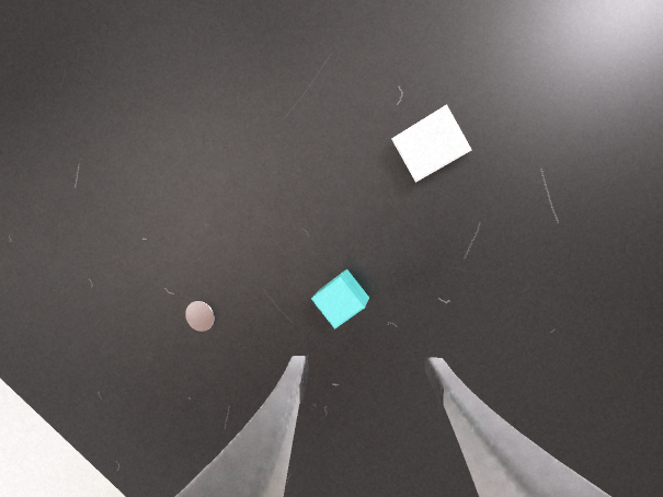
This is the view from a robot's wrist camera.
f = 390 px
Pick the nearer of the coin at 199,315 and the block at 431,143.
block

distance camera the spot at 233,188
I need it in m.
0.276

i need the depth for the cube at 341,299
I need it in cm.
24.6

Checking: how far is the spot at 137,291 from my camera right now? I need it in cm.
31.1

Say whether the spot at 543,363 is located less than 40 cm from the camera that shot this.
Yes

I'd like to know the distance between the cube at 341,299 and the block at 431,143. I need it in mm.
108

